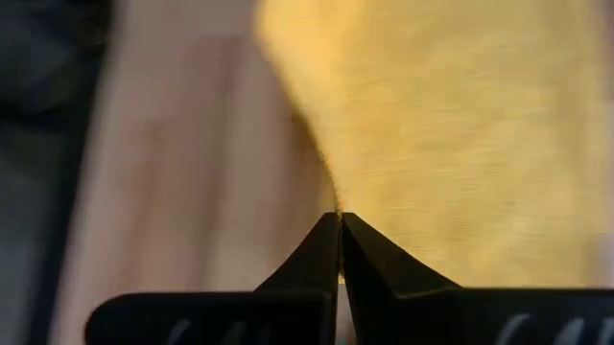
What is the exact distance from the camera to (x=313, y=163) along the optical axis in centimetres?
22.0

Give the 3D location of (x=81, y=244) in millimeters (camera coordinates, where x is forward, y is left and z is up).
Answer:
(207, 155, -48)

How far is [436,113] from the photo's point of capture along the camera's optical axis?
227 millimetres

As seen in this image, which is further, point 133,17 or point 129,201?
point 133,17

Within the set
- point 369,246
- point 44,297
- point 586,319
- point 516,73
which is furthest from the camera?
point 516,73

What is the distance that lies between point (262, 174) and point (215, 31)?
0.117m

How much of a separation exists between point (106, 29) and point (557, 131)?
0.340 metres

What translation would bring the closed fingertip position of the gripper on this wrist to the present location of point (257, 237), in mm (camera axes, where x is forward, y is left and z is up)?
(102, 47, -25)

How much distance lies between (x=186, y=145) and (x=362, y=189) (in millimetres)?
127

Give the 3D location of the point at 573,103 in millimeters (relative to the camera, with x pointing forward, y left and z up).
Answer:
(232, -198, 53)

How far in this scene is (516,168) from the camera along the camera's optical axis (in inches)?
8.75

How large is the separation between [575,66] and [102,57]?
0.356 metres

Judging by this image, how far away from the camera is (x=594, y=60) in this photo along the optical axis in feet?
0.781

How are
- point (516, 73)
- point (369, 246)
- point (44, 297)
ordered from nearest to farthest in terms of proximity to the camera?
point (369, 246)
point (44, 297)
point (516, 73)

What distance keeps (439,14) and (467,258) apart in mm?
185

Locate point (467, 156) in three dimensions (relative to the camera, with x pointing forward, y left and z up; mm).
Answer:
(222, -112, 12)

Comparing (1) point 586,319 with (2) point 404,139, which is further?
(2) point 404,139

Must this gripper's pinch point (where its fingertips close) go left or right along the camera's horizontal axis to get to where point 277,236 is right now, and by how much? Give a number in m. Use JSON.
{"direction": "left", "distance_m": 0.033}

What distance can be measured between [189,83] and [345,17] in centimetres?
12.8

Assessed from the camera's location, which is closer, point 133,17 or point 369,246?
point 369,246

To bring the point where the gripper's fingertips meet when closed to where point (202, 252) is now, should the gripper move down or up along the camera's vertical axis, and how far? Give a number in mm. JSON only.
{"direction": "down", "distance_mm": 35}

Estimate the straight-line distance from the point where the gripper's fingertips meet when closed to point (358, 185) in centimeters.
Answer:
10.9

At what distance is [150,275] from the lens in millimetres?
205

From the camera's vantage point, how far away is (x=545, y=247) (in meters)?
0.214

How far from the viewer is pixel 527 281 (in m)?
0.209

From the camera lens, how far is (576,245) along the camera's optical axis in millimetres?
215

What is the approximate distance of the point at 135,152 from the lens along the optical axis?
218 mm
